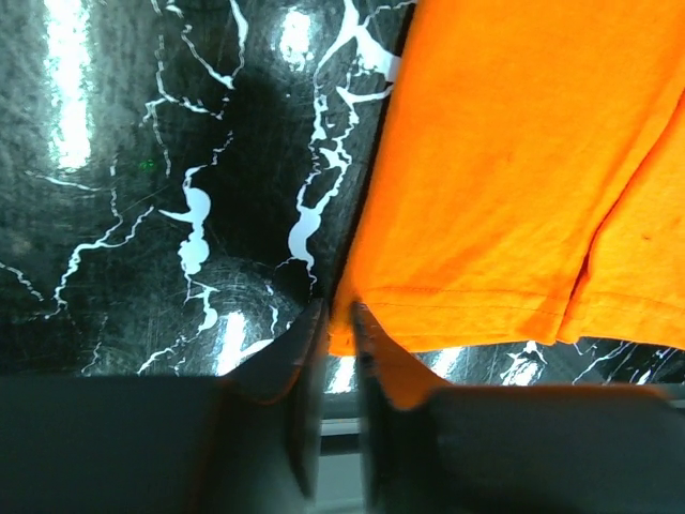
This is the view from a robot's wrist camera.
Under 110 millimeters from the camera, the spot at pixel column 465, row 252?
No.
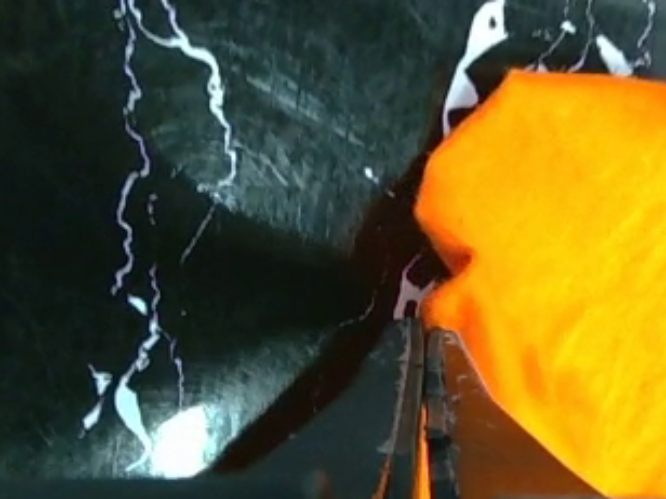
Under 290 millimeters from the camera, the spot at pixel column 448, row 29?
Yes.
